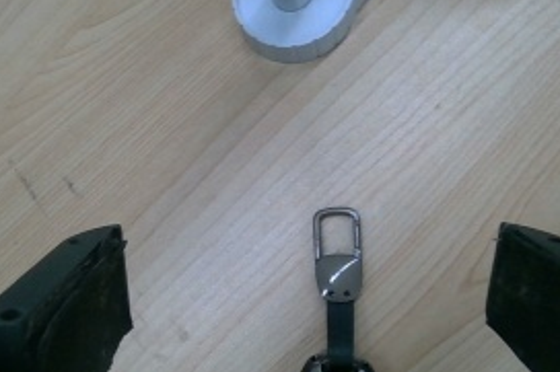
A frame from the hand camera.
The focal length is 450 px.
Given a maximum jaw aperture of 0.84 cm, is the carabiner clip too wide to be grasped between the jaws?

yes

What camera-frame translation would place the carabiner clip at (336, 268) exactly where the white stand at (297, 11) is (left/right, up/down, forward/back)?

left 1.7 cm / up 11.9 cm / forward 0.9 cm

